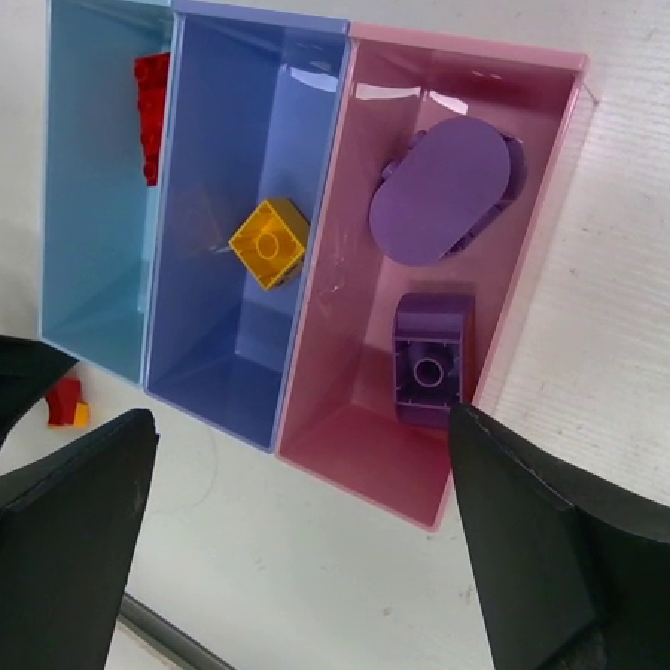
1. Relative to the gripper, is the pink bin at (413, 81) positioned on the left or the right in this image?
right
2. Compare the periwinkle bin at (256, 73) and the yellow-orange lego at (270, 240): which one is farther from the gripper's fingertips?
periwinkle bin
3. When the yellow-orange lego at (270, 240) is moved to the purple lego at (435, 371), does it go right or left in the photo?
right
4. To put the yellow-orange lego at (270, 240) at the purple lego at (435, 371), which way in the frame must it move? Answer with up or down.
down
